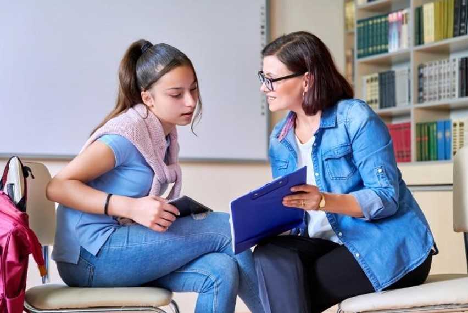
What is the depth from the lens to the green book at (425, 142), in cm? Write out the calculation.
Edges: (425, 123), (425, 160)
Real span across the line of sight ≈ 19.8 cm
Span in the image = 160 - 123 = 37 px
Focal length ≈ 640 px
Depth = focal length × real span / span in the image = 640 × 19.8 / 37 = 342.5 cm
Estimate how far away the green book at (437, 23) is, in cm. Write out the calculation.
Edges: (437, 0), (437, 41)
Real span across the line of sight ≈ 21.1 cm
Span in the image = 41 - 0 = 41 px
Depth = focal length × real span / span in the image = 640 × 21.1 / 41 = 329.4 cm
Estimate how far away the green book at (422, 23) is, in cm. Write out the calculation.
Edges: (421, 7), (422, 43)
Real span across the line of sight ≈ 19.3 cm
Span in the image = √((422 - 421)² + (43 - 7)²) = 36 px
Depth = focal length × real span / span in the image = 640 × 19.3 / 36 = 343.1 cm
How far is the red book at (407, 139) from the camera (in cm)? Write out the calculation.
Edges: (406, 122), (406, 162)
Real span across the line of sight ≈ 21.7 cm
Span in the image = 162 - 122 = 40 px
Depth = focal length × real span / span in the image = 640 × 21.7 / 40 = 347.2 cm
